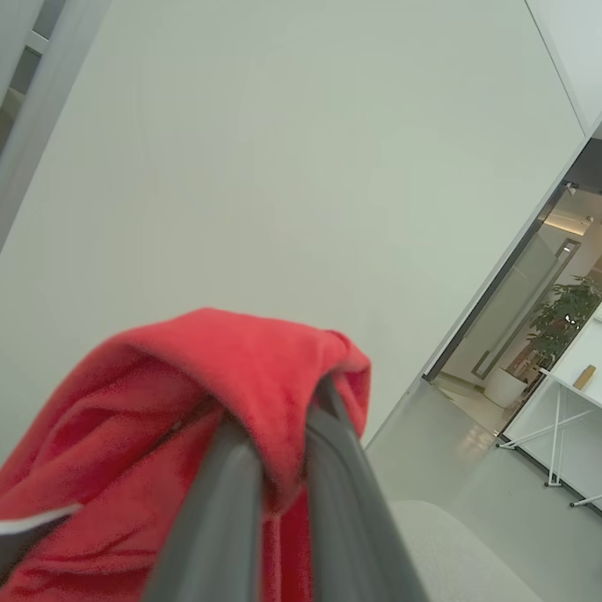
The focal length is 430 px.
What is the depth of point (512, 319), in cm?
433.3
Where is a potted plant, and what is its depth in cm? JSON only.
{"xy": [563, 313], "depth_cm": 387.0}
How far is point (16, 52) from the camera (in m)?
0.421
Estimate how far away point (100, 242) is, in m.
0.558
